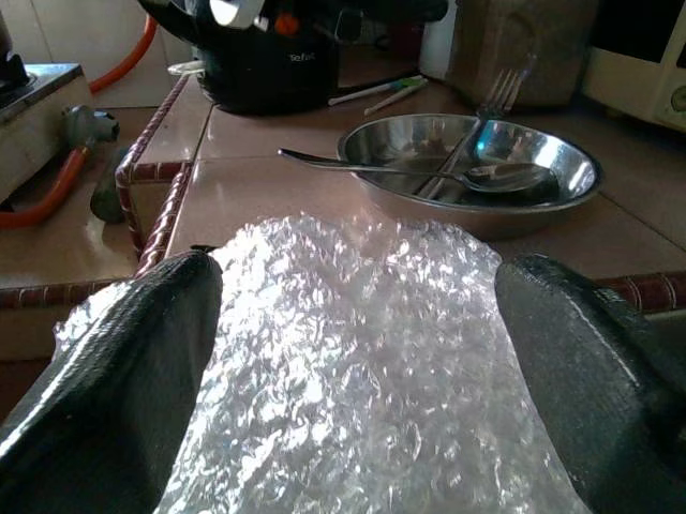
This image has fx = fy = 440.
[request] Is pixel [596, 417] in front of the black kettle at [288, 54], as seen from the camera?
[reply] Yes
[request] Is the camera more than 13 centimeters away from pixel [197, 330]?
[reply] No
